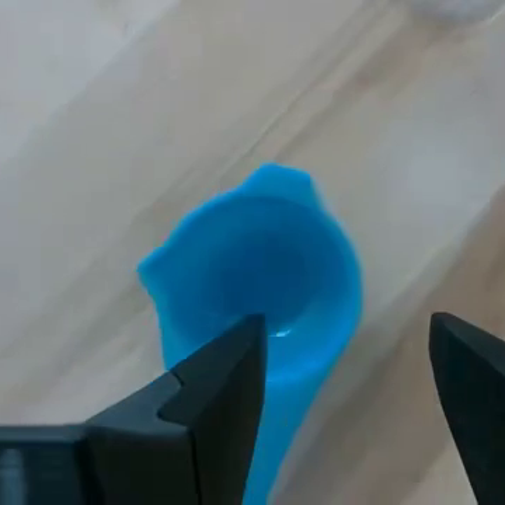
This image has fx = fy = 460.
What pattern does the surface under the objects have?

Soft diagonal streaks, like wood grain

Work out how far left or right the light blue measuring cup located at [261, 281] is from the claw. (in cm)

That's 2.7 centimeters to the left.

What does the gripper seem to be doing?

Reaching to grasp a blue scoop

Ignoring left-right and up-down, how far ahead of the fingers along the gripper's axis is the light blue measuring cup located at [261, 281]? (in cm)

About 3.8 centimeters.

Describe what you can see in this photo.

A bright blue scoop or small cup with pointed spouts and a handle lies on a pale surface with light brown streaks. Two black gripper fingers reach in from the lower part of the view, one on either side. Part of a pale, blurry object shows at the top right corner.

